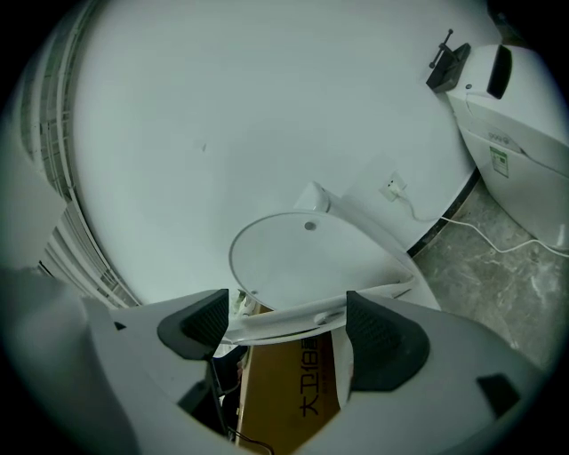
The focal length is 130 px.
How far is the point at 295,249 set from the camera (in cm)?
24.7

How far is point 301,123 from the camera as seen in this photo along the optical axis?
0.304 meters

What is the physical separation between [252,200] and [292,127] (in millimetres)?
253

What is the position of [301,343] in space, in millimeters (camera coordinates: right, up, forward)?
(62, -450, 423)

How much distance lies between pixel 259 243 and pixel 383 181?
424mm

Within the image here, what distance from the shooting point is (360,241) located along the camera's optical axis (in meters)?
0.210

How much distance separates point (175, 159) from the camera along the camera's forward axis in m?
0.363

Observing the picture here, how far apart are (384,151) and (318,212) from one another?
0.339 metres

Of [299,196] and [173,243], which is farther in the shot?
[173,243]

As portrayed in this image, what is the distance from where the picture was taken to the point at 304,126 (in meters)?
0.308

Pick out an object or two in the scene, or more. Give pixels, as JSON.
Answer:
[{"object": "brown box", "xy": [293, 391]}, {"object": "small green label", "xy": [500, 163]}]

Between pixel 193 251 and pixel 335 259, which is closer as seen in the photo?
pixel 335 259

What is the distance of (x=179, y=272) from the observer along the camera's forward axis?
74.3cm

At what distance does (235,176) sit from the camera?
0.396 meters

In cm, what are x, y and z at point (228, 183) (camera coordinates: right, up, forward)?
(-18.6, 14.4, 41.1)

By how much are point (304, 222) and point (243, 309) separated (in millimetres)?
538

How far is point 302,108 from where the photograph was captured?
28.1 cm

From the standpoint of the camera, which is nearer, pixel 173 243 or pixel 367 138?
pixel 367 138
